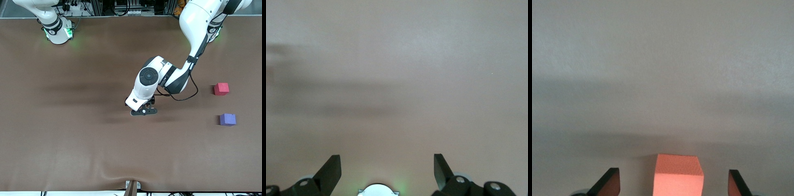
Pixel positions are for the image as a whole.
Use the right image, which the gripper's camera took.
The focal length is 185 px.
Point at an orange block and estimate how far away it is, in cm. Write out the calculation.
Location: (677, 193)
Edge pixels: (653, 185), (702, 190)
Size in pixels = √((702 - 653)² + (190 - 185)²) = 49 px
Actual size ≈ 6.0 cm
Distance from the camera = focal length × actual size / size in pixels = 185 × 6.0 / 49 = 22.7 cm
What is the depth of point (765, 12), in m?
0.251
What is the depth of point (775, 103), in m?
0.274
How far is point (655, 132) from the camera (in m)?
0.267
